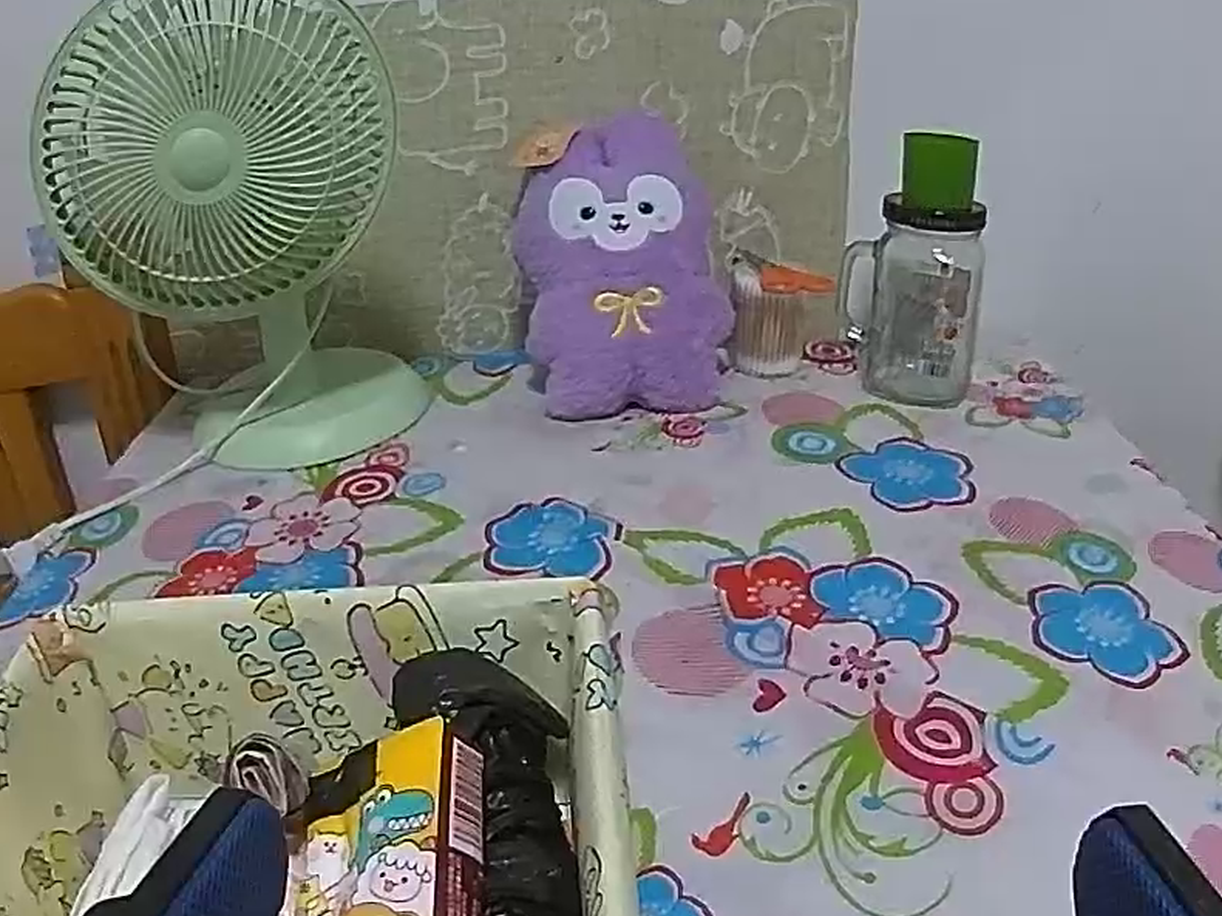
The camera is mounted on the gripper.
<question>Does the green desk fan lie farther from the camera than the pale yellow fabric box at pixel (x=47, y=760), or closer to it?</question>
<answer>farther</answer>
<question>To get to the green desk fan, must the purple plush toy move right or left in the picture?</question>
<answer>left</answer>
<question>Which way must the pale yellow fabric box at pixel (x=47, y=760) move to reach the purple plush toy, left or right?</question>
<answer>right</answer>
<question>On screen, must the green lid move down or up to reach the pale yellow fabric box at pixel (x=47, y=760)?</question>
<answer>down</answer>
